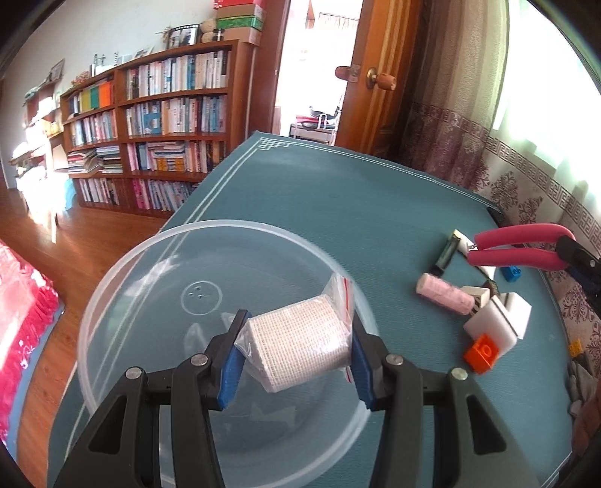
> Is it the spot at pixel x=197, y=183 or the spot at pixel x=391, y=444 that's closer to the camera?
The spot at pixel x=391, y=444 sits closer.
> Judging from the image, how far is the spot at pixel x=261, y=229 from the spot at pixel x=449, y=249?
Somewhere around 0.233 meters.
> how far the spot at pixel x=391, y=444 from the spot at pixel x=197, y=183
That's roughly 1.430 meters.
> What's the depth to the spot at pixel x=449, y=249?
Around 0.251 meters.
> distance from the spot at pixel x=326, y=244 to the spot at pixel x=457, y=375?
I'd say 0.213 meters.
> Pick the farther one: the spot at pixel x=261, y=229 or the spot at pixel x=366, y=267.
I think the spot at pixel x=366, y=267.
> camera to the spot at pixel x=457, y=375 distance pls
Looks like 0.061 meters.
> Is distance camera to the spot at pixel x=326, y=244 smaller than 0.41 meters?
Yep.
